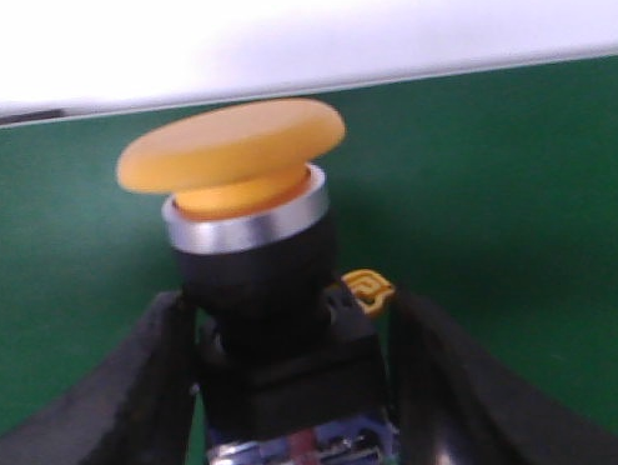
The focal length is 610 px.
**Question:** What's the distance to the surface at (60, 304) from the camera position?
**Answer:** 8.2 in.

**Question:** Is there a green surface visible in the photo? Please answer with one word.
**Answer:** Yes

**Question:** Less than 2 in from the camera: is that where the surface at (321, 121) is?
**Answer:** No.

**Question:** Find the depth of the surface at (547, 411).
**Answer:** Roughly 3.2 in from the viewpoint.

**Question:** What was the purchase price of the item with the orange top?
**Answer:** The purchase price cannot be determined from the photo.

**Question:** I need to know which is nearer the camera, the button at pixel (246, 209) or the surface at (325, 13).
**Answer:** Looks like the button at pixel (246, 209).

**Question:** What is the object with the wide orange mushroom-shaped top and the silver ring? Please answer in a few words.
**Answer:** A push-button switch

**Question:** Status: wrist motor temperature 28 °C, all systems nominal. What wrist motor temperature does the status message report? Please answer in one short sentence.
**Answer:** The reported wrist motor temperature is 28 °C.

